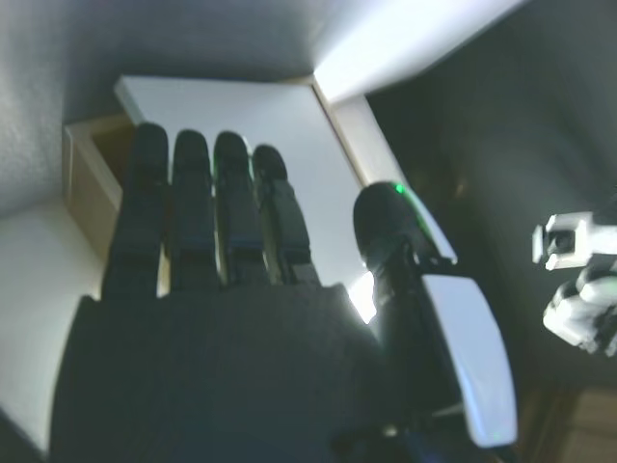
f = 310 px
> At what distance from the camera does point (541, 30) appear?
about 23.1 inches
> distance camera point (533, 118)
about 25.9 inches
> Looking at this photo, what's the depth of point (438, 63)?
about 28.1 inches
> Quick one: depth of point (40, 215)?
about 14.3 inches
